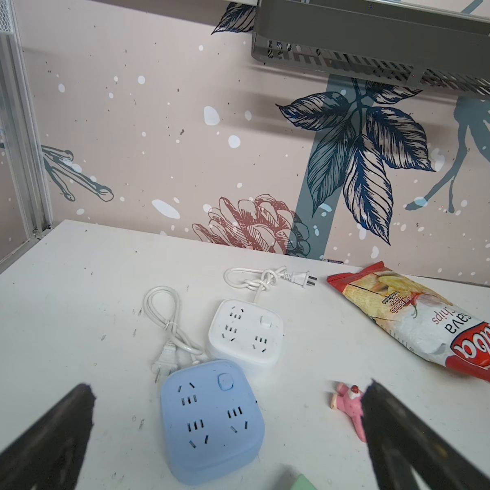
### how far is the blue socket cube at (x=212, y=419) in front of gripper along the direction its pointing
10.9 cm

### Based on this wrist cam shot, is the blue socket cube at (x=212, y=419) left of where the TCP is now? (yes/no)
yes

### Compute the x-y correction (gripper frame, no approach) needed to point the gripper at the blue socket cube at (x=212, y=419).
1.2 cm left, then 18.7 cm down

